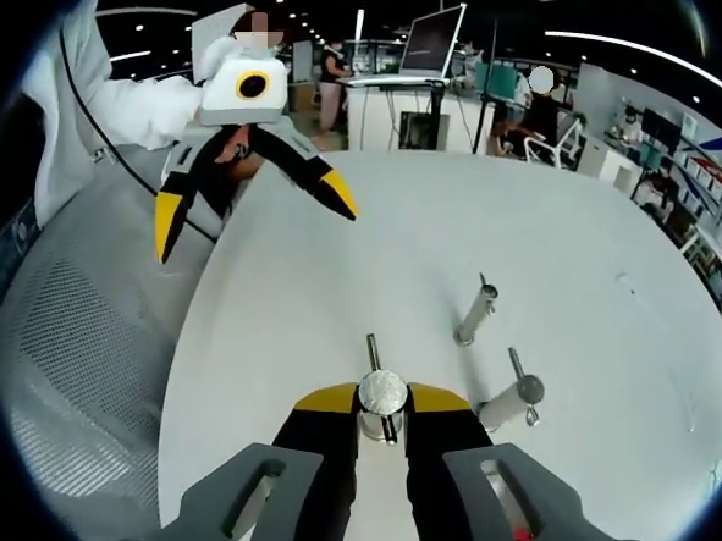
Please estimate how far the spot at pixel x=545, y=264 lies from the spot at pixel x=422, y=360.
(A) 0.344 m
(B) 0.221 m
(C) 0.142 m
B
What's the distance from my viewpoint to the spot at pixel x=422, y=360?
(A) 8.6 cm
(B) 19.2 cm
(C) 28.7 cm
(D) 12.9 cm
B
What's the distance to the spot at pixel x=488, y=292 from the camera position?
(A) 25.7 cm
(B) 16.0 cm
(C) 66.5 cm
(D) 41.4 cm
B
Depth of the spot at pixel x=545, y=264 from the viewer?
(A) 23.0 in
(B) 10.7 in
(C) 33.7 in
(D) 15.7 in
B
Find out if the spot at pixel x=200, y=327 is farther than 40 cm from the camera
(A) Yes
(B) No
B
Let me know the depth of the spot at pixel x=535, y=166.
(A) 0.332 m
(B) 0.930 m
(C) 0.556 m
C
